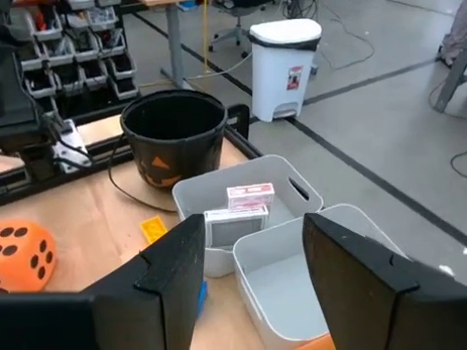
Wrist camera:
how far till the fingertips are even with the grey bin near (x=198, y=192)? 37.4 cm
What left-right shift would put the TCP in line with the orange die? left: 27.1 cm
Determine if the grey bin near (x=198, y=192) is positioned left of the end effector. yes
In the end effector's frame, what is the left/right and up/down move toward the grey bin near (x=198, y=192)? left: 4.8 cm, down: 15.8 cm
